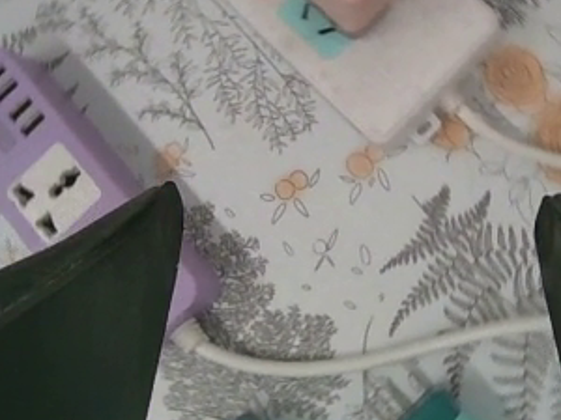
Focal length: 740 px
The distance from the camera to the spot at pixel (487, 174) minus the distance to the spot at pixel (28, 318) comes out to 23.9 centimeters.
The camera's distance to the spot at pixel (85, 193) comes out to 34.1 centimeters.
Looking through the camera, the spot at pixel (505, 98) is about 32.8 centimeters away.
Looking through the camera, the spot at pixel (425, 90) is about 30.6 centimeters away.
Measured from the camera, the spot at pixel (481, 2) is 30.2 centimeters away.
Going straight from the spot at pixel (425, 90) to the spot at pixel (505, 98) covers 4.7 centimeters.
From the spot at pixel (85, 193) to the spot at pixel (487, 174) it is 18.1 centimeters.
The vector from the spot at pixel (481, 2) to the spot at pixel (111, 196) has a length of 18.4 centimeters.
